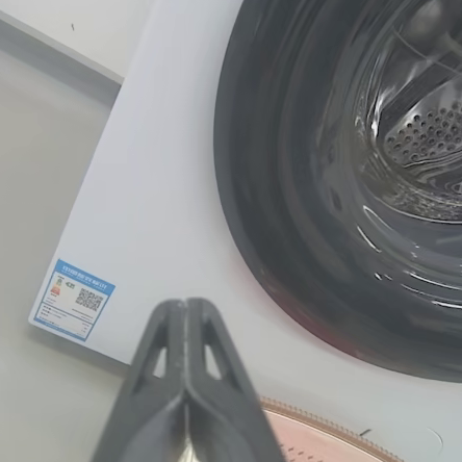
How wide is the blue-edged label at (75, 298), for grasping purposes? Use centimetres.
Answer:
Maybe 6.7 centimetres.
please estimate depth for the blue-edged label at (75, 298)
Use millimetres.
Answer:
Close to 578 millimetres.
